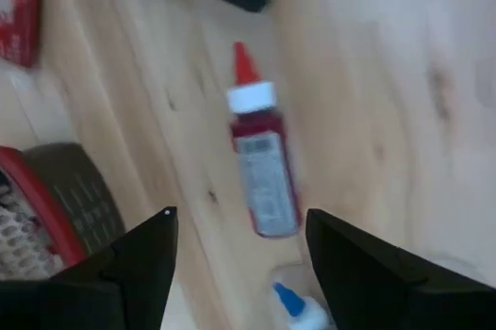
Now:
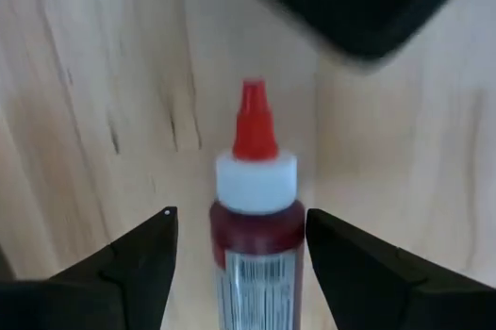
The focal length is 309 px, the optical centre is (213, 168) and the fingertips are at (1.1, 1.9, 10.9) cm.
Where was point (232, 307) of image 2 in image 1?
[249, 179]
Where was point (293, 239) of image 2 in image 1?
[274, 125]
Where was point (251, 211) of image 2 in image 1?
[249, 110]
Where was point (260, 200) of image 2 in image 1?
[253, 103]
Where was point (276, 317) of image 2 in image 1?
[274, 178]
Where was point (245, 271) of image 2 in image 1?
[249, 148]
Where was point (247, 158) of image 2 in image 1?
[238, 83]
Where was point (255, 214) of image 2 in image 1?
[251, 111]
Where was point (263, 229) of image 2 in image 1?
[257, 119]
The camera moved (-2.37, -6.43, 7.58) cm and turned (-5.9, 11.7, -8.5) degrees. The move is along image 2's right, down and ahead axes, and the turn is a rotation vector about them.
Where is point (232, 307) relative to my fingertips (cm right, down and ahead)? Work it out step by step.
In image 1: (249, 179)
Lens distortion: small
Without the rotation = (249, 179) rotated by (5.9, -11.7, 8.5) degrees = (186, 148)
Shift in y = 148 − 307 = -159 px
Pixels from centre = 148 − 168 = -20 px
Depth = (focal length × move down − pixels from centre × move ahead) ÷ shift = (309 × (-6.43) − (-20) × 7.58) ÷ (-159) = (-1986.87 − (-151.6)) ÷ (-159) = -1835.27 ÷ (-159) = 11.5 cm
Right of the camera = (x − centre x) × depth ÷ focal length = (232 − 213) × 11.5 ÷ 309 = 0.7 cm
Down from the camera = (y − centre y) × depth ÷ focal length = (307 − 168) × 11.5 ÷ 309 = 5.2 cm
Offset = (right, down, depth) − fingertips = (0.7, 5.2, 11.5) − (1.1, 1.9, 10.9) = (-0.4, 3.3, 0.6) cm
If I closed now, would that point be between the fingertips? no
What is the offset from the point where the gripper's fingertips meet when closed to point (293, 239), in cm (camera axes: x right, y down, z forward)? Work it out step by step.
In image 1: (274, 125)
Lens distortion: small
Without the rotation = (274, 125) rotated by (5.9, -11.7, 8.5) degrees = (219, 98)
Shift in y = 98 − 239 = -141 px
Pixels from centre = 98 − 168 = -70 px
Depth = (focal length × move down − pixels from centre × move ahead) ÷ shift = (309 × (-6.43) − (-70) × 7.58) ÷ (-141) = (-1986.87 − (-530.6)) ÷ (-141) = -1456.27 ÷ (-141) = 10.3 cm
Right of the camera = (x − centre x) × depth ÷ focal length = (293 − 213) × 10.3 ÷ 309 = 2.7 cm
Down from the camera = (y − centre y) × depth ÷ focal length = (239 − 168) × 10.3 ÷ 309 = 2.4 cm
Offset = (right, down, depth) − fingertips = (2.7, 2.4, 10.3) − (1.1, 1.9, 10.9) = (1.6, 0.5, -0.6) cm
If I closed now, would that point be between the fingertips? yes
